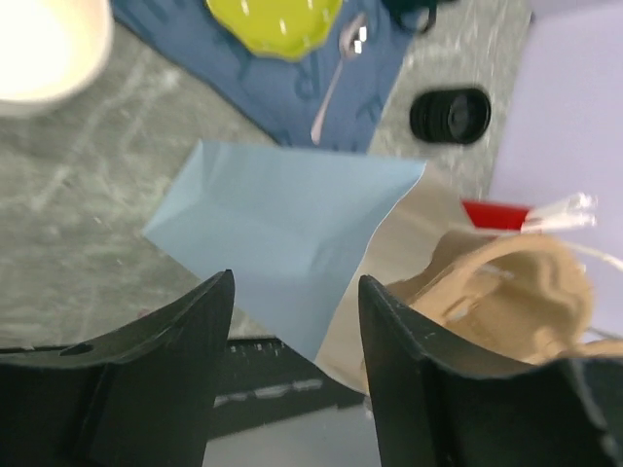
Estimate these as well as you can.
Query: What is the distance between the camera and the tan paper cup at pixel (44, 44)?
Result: 172 mm
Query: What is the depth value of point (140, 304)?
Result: 382 mm
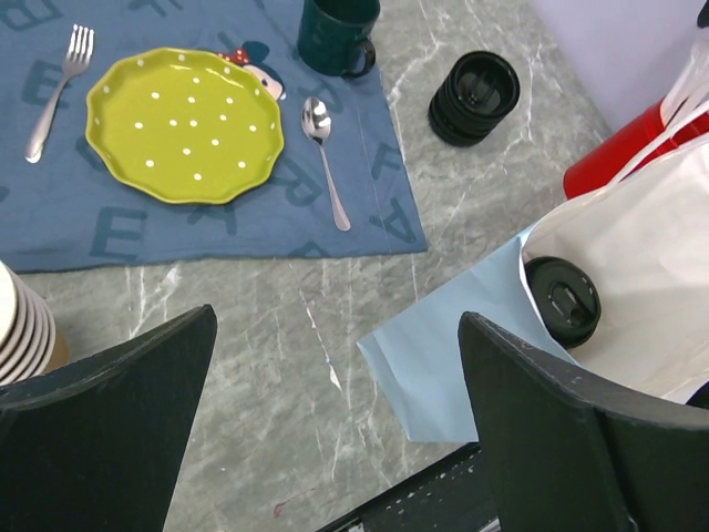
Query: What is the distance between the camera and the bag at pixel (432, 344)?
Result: 316 mm
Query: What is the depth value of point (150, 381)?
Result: 104 mm
